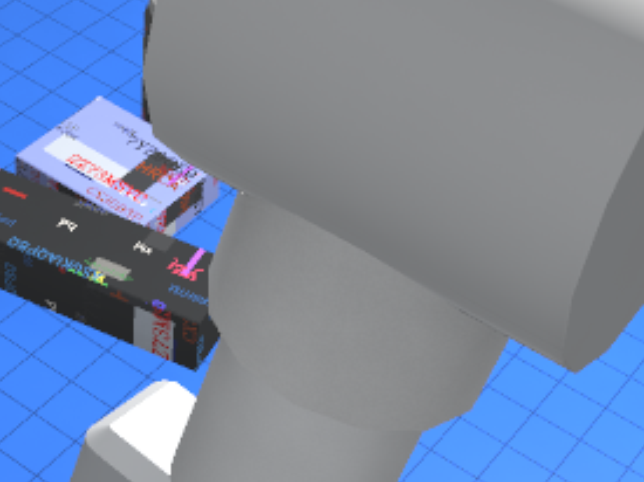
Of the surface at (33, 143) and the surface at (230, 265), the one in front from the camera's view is the surface at (230, 265).
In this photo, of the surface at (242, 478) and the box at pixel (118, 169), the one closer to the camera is the surface at (242, 478).
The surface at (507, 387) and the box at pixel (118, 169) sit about 25.0 centimeters from each other.
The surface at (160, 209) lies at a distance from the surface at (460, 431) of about 20.6 centimeters.
